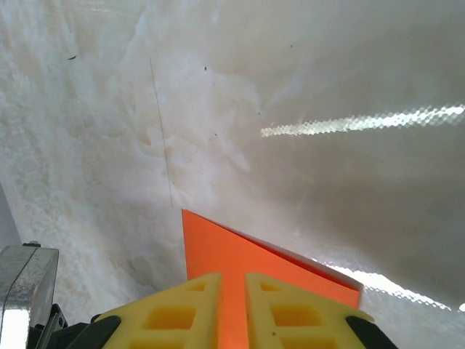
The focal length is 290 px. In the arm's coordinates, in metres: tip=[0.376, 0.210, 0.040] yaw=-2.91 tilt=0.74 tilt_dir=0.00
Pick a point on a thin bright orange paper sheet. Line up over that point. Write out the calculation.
Thin bright orange paper sheet: pixel (215, 249)
Spot straight below the gripper: (286, 247)
Gap right in the image ~ -0.041 m
Gap up in the image ~ -0.018 m
Image right, in the arm's axes = (cos(yaw), sin(yaw)) = (cos(-2.91), sin(-2.91)) = (-0.973, -0.230)
Image up, in the arm's axes = (-sin(yaw), cos(yaw)) = (0.230, -0.973)
Move = gap right * image right + gap up * image up = -0.041 * (-0.973, -0.230) + (-0.018) * (0.230, -0.973) = (0.036, 0.027) m
Target = tip + move = (0.376, 0.210) + (0.036, 0.027) = (0.412, 0.237) m
Distance to move = sqrt(0.036**2 + 0.027**2) = 0.045 m
Lined up to begin with (within 0.02 m)? 0.045 >= 0.02, so no
